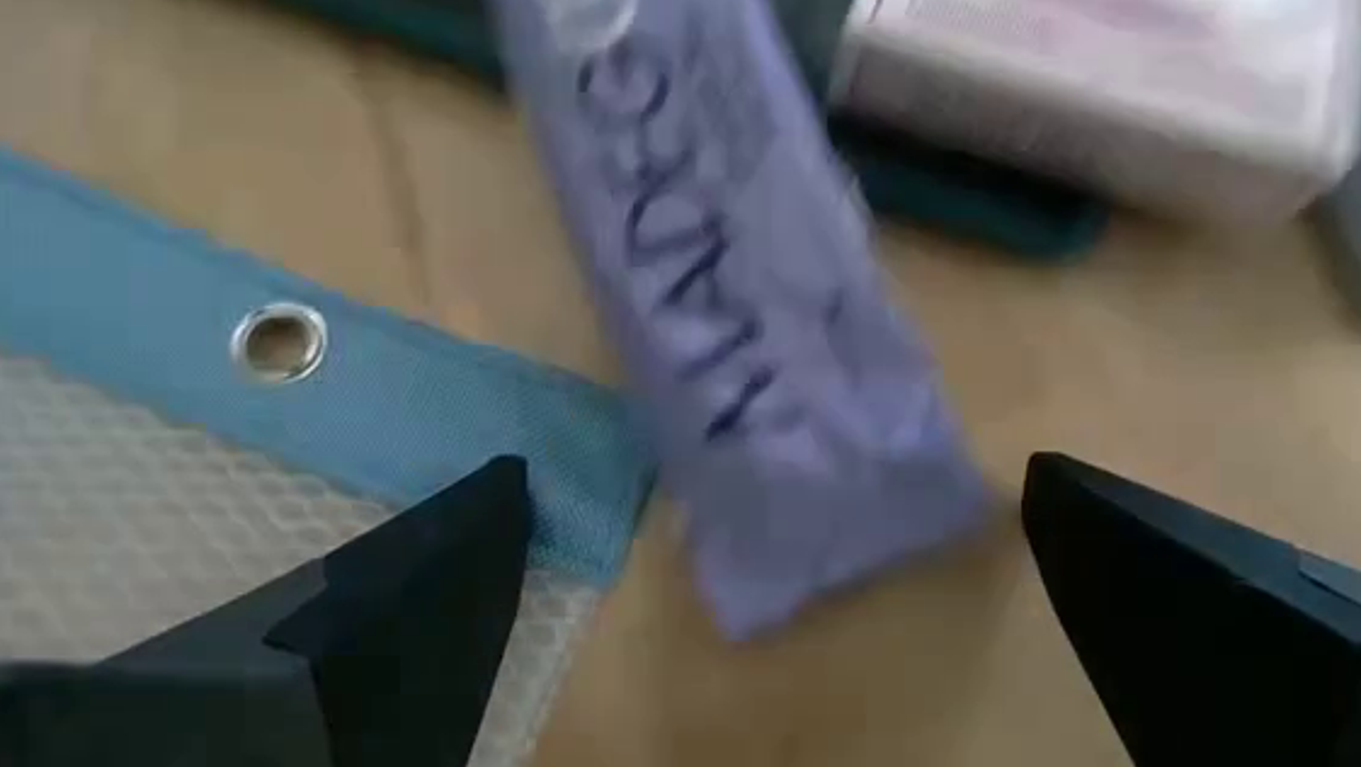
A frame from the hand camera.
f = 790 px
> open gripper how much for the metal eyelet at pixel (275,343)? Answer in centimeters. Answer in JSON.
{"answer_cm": 1.3}
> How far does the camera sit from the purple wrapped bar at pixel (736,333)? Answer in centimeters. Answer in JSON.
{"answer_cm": 9.0}
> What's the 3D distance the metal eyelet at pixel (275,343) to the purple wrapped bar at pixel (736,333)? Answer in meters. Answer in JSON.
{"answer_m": 0.068}
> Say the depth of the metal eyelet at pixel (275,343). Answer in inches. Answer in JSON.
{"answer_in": 4.4}
